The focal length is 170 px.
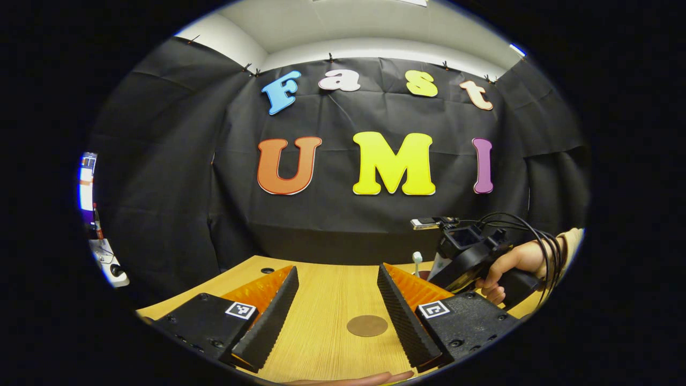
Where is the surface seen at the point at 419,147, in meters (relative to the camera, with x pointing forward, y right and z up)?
(0.653, 0.338, 0.239)

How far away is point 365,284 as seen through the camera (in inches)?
19.20

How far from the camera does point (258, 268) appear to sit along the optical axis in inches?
20.61

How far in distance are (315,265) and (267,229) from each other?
253mm

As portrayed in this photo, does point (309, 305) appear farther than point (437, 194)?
No

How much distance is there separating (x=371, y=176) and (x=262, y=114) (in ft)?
2.051

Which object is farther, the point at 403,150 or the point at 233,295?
the point at 403,150

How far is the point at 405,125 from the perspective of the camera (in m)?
0.666

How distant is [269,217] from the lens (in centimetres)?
64.2

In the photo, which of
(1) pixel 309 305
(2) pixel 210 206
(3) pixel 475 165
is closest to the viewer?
(1) pixel 309 305

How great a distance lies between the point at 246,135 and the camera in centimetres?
63.7

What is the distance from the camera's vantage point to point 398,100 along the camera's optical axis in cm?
68.5

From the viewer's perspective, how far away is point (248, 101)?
654 millimetres

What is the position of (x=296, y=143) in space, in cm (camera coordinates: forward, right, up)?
(68.8, -19.4, 25.8)

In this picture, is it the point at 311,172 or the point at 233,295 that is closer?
the point at 233,295

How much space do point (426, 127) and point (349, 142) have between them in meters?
0.377

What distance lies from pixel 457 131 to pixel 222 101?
114.8 cm

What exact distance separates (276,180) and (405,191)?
0.523m

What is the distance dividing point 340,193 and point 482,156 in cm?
73.4

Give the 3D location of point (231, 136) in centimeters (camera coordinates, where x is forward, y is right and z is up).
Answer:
(58.7, -47.1, 28.9)

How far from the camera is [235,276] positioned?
1.399 ft

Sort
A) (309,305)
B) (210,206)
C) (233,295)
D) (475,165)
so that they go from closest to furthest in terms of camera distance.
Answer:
(233,295)
(309,305)
(210,206)
(475,165)

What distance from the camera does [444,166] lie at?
2.106 ft
